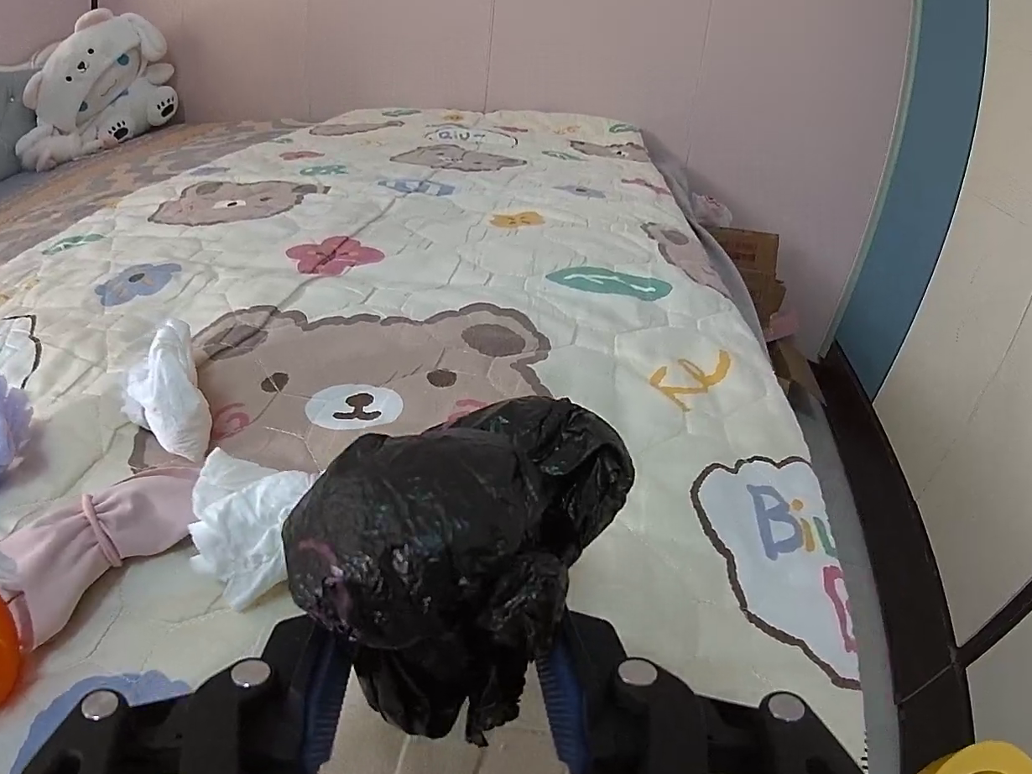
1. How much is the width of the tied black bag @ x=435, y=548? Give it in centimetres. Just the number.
5.0
